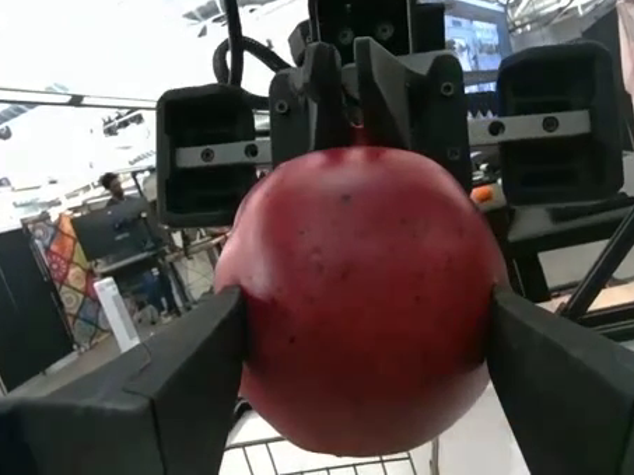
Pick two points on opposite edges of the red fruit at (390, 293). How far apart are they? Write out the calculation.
Physical size ≈ 6.1 cm
Edges: (249, 329), (503, 265)
Size in pixels = √((503 - 249)² + (329 - 265)²) = 262 px
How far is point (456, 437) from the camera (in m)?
0.521
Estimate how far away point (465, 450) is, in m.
0.498
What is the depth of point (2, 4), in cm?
325.5
